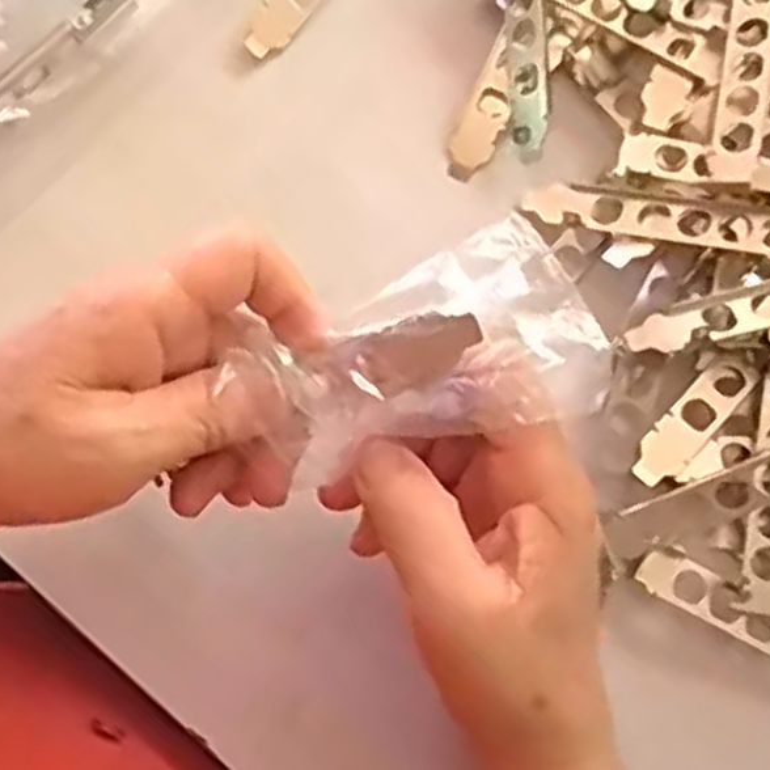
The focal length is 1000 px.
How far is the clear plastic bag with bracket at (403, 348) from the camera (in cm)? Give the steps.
Edge pixels: (271, 445), (580, 293)
Physical span ≈ 10.9 cm
Span in pixels = sqrt((580 - 271)^2 + (445 - 293)^2) = 344 px
Depth = focal length * physical span / span in pixels = 1000 * 10.9 / 344 = 31.7 cm
